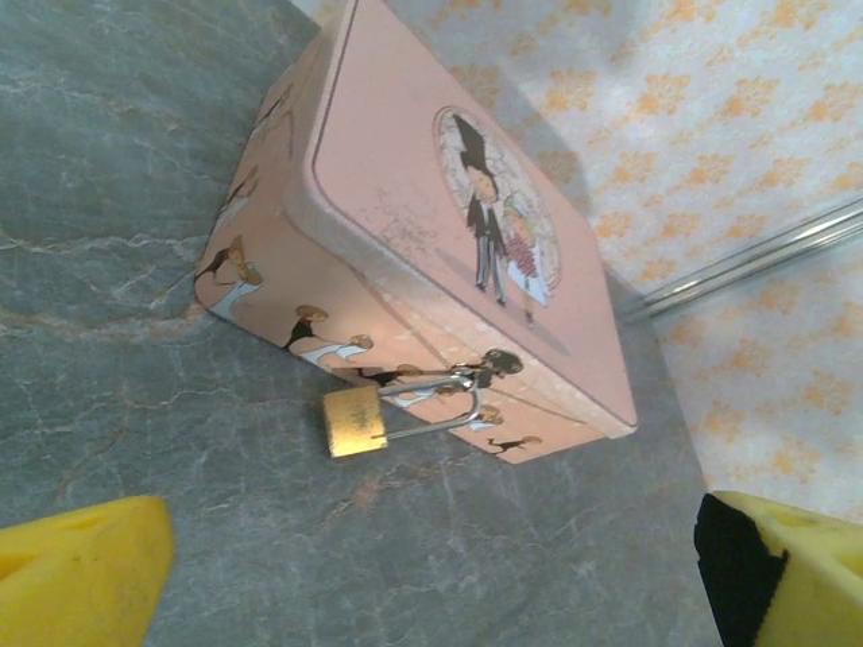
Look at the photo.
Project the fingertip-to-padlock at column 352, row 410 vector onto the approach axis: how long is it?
~13 cm
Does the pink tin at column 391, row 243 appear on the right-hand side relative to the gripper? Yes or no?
No
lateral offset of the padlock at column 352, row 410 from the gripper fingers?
Left: 4 cm
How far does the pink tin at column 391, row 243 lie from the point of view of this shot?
~20 cm
